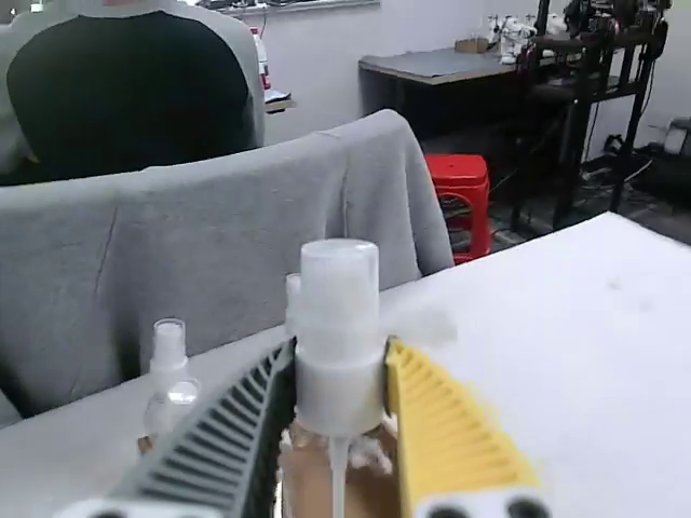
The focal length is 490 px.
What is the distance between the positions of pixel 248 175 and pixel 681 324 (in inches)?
15.73

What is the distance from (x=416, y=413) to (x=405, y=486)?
16mm

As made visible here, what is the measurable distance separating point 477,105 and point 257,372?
1.621m

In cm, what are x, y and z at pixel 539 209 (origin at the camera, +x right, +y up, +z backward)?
(66.4, 14.4, -160.5)

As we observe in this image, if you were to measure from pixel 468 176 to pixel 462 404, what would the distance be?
126.0 cm

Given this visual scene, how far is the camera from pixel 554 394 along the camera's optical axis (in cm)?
37.9

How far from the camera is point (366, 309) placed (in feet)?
0.379

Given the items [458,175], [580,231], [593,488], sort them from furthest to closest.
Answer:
[458,175], [580,231], [593,488]

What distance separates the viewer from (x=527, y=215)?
158.6cm

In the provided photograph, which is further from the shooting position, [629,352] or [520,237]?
[520,237]

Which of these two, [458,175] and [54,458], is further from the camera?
[458,175]

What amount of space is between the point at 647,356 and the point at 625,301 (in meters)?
0.071

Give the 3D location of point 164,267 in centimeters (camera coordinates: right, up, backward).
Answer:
(-13.9, -1.1, -39.7)

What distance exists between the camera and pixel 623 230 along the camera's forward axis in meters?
0.559

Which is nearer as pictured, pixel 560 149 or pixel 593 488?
pixel 593 488

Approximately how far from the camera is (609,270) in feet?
1.649

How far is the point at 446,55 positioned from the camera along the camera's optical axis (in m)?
1.610

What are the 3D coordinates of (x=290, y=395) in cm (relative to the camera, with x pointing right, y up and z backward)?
(-1.1, -3.4, -11.8)

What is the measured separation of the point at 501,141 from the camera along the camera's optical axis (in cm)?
161.6

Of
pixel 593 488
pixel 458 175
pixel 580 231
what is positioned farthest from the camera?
pixel 458 175

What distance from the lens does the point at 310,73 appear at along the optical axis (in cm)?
171.1

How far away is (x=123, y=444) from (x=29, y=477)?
0.067 m

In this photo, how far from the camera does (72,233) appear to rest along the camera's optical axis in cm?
36.4
